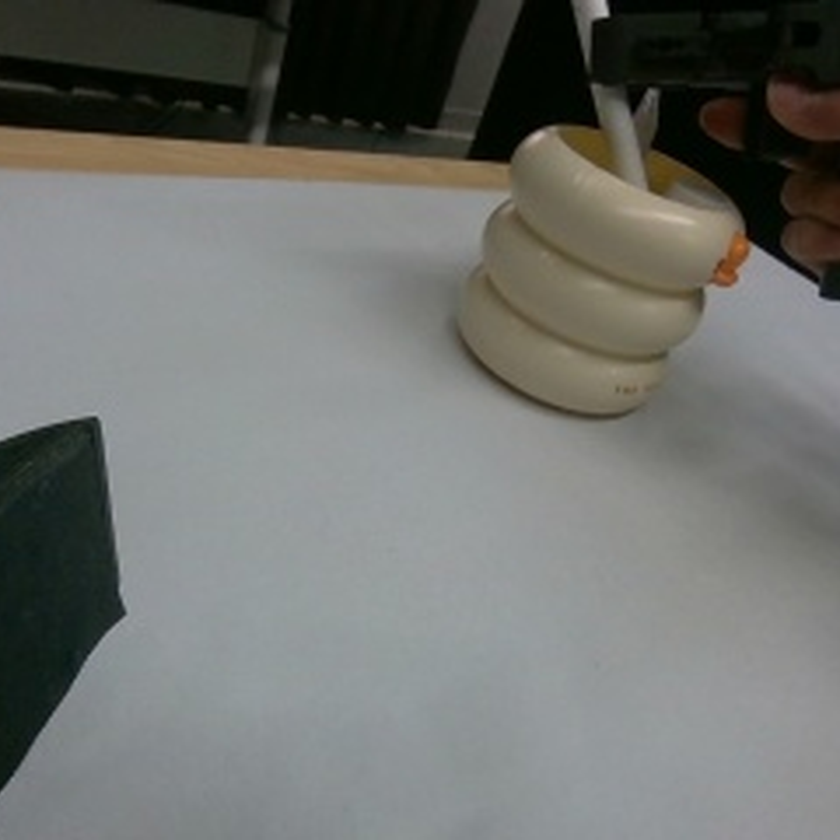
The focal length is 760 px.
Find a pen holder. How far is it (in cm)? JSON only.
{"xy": [607, 253], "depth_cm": 28.7}
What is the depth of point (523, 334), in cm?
31.8
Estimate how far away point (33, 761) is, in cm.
15.5
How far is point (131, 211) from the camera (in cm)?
35.4
